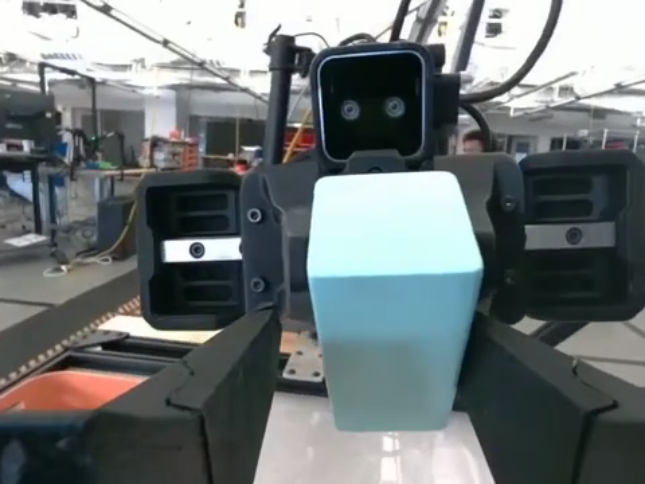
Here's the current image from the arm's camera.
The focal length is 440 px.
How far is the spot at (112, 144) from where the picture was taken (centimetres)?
about 454.0 cm
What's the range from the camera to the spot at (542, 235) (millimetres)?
about 155 mm
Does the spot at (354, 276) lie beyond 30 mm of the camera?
yes
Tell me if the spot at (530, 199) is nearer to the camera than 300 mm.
yes
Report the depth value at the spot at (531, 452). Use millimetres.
about 71 mm
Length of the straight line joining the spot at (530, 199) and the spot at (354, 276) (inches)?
about 4.4 in
